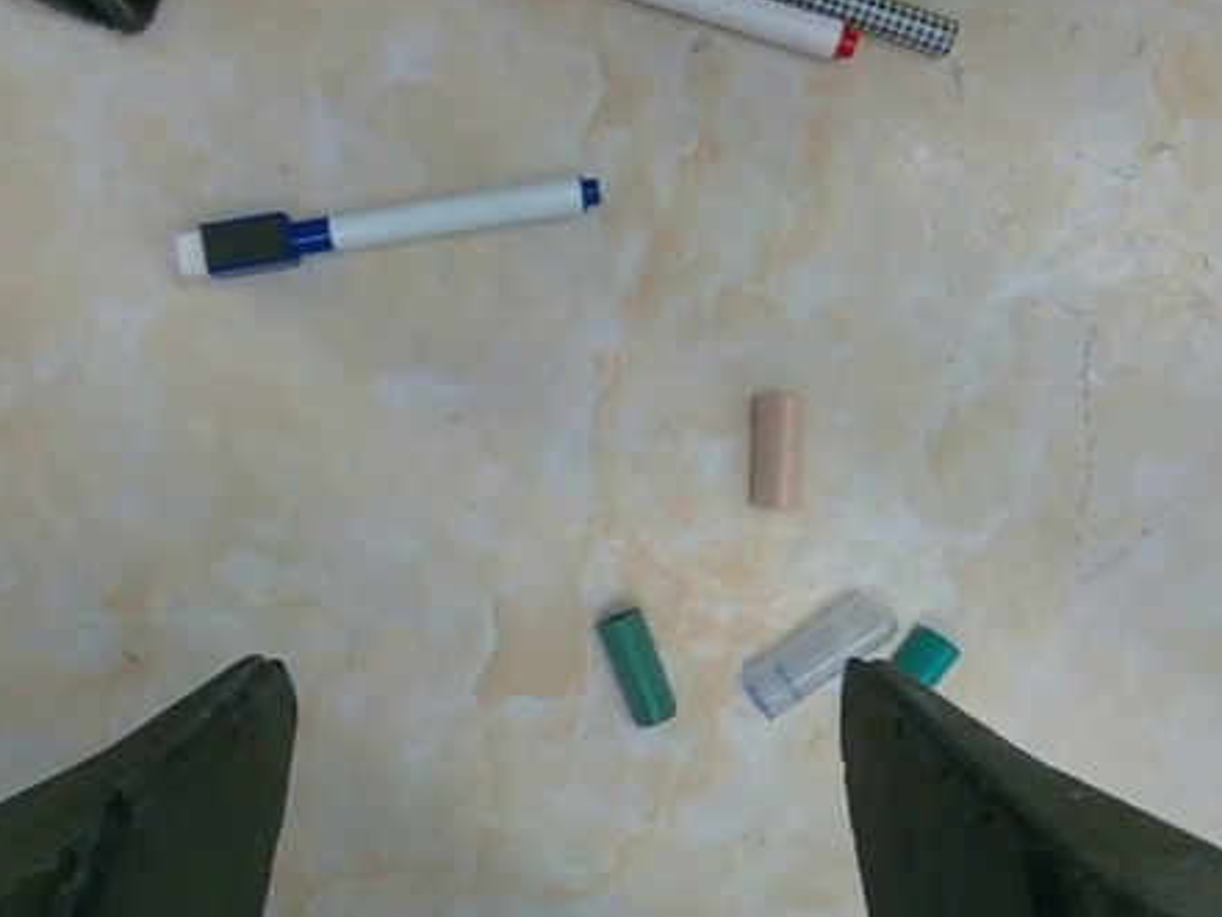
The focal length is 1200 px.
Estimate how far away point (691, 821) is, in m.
0.329
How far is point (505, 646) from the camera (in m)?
0.326
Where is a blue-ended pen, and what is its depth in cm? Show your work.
Location: (261, 242)
Edge pixels: (177, 258), (597, 183)
Size in pixels = √((597 - 177)² + (258 - 183)²) = 427 px
Real size ≈ 11.1 cm
Distance from the camera = focal length × real size / size in pixels = 1200 × 11.1 / 427 = 31.2 cm
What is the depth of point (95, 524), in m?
0.324
